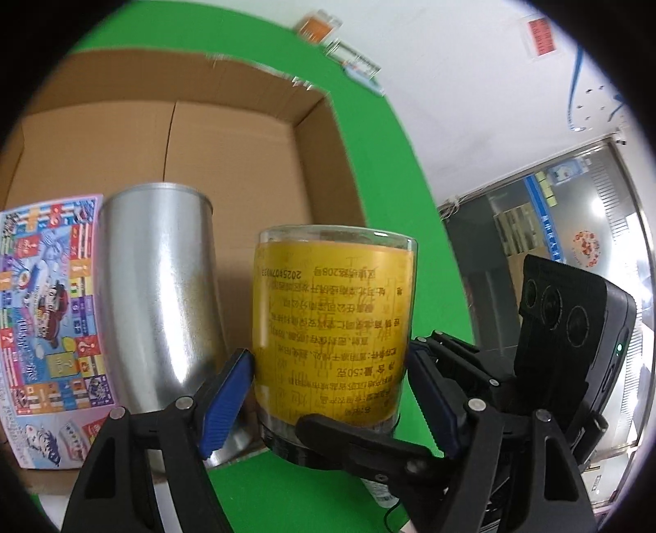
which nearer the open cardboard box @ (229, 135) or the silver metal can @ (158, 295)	silver metal can
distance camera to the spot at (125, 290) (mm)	97
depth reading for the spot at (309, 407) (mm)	92
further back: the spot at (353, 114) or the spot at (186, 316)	spot at (353, 114)
